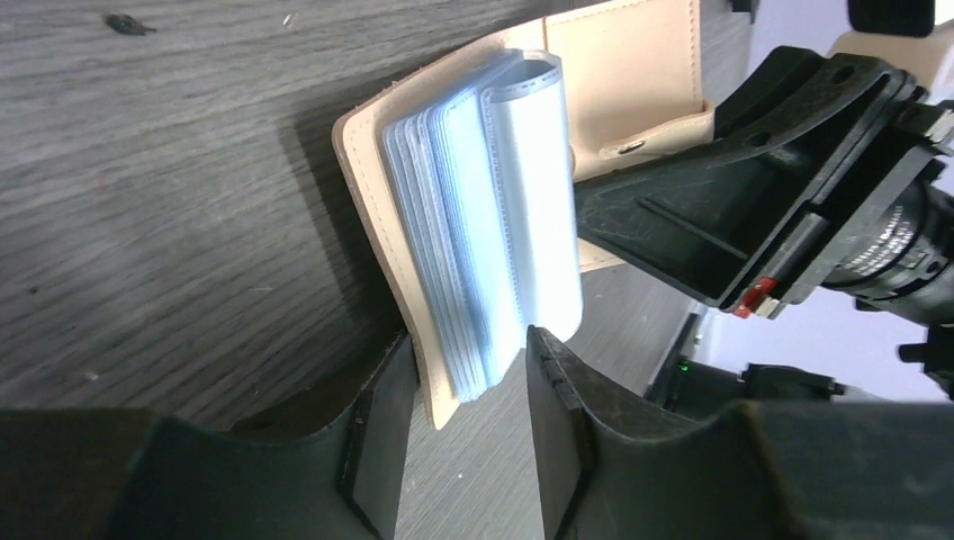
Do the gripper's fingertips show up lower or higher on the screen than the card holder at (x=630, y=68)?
lower
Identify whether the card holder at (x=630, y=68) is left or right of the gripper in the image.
right
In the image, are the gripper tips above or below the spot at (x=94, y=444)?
above
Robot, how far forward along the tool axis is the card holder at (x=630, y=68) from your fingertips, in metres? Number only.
0.09
